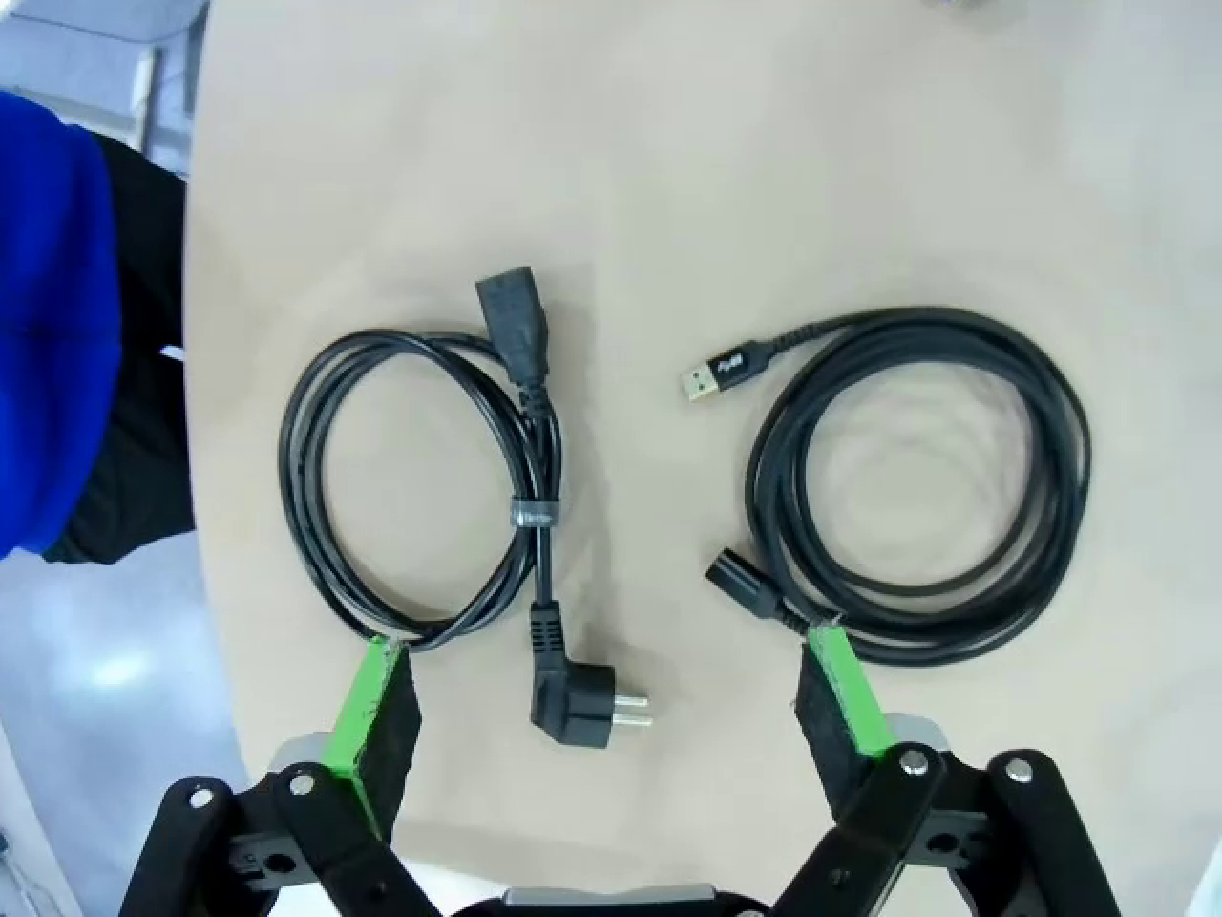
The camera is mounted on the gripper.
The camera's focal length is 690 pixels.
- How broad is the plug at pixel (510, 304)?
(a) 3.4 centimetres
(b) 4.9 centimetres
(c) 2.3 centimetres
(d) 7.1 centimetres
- c
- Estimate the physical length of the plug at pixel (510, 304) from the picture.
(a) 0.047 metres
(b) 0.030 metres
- a
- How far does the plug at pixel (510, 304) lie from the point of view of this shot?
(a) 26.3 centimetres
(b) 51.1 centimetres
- a
